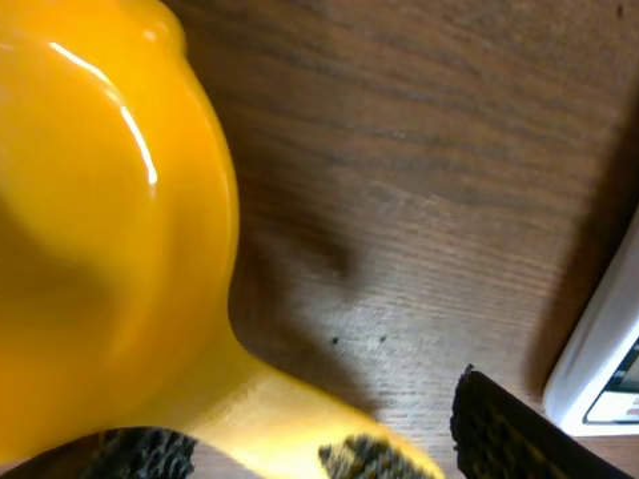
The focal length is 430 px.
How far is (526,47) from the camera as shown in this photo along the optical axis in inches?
3.96

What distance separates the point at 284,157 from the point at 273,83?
0.014 metres

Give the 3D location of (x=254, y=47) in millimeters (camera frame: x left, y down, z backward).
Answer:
(12, -35, -79)

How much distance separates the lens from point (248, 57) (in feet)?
0.260

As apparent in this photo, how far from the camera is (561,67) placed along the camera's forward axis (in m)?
0.106

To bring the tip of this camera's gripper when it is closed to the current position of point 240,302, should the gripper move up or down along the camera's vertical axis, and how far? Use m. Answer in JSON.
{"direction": "up", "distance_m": 0.020}

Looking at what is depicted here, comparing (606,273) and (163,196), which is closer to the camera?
(163,196)

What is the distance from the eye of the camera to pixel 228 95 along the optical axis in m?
0.080

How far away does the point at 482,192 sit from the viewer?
0.109 m

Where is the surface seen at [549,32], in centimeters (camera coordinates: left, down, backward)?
(-5.5, -5.0, -10.2)

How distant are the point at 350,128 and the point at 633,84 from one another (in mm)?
88

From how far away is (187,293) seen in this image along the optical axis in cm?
7.4

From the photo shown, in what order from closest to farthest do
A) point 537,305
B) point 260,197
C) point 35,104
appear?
point 35,104 < point 260,197 < point 537,305

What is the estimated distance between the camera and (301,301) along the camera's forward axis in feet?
0.326

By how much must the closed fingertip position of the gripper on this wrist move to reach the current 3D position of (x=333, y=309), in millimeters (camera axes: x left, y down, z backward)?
(-1, -17, -8)

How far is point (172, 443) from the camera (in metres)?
0.086

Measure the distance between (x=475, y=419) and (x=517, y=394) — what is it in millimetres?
65

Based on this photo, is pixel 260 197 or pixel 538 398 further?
pixel 538 398

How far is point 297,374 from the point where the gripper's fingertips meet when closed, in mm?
13

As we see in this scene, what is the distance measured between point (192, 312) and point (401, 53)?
0.217 ft

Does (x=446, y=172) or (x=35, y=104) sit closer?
(x=35, y=104)

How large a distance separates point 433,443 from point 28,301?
0.380 feet

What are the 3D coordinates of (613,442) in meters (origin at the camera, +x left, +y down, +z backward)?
(-0.124, 0.086, -0.176)

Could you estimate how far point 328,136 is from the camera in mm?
90

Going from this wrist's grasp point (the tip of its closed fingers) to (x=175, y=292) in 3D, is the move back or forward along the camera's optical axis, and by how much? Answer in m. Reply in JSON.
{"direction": "back", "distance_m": 0.020}

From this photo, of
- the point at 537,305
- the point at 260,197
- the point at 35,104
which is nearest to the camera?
the point at 35,104
